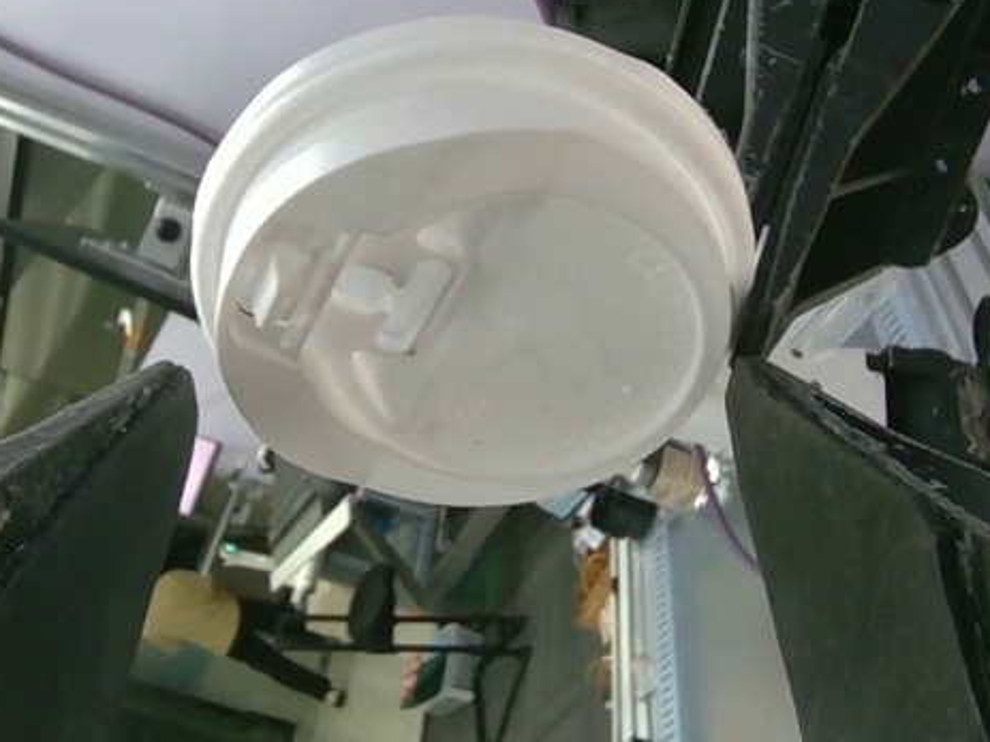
**Question:** How wide does the white sip lid at pixel x=475, y=244 measure?
**Answer:** ~0.078 m

**Question:** what depth is the white sip lid at pixel x=475, y=244 at
**Answer:** ~0.125 m

